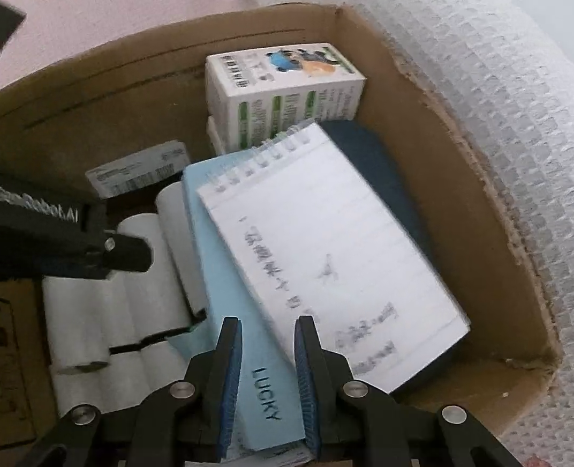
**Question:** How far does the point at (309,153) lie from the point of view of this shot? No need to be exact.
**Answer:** The depth is 7 in.

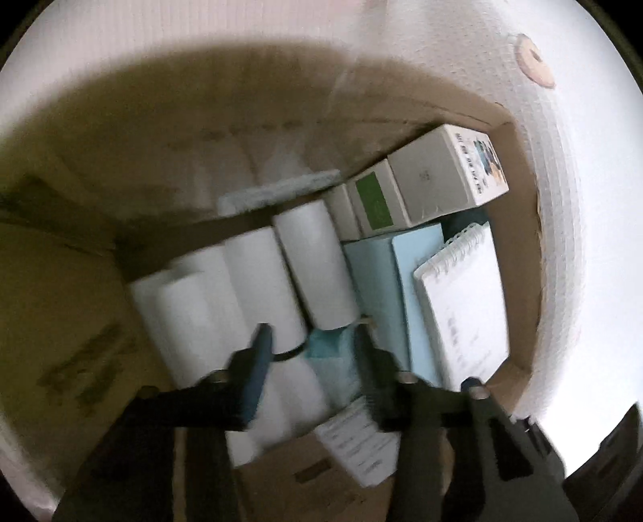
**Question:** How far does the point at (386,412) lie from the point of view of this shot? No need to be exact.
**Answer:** The depth is 3 in.

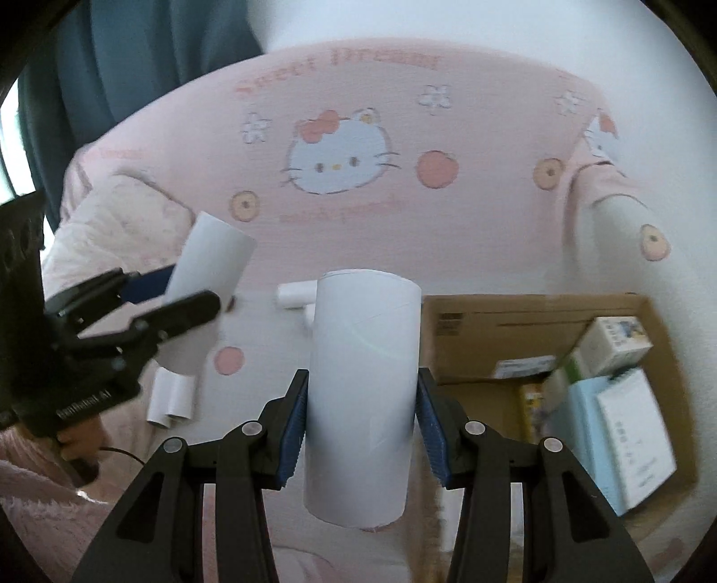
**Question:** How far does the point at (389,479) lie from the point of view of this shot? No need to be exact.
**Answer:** The depth is 4 in.

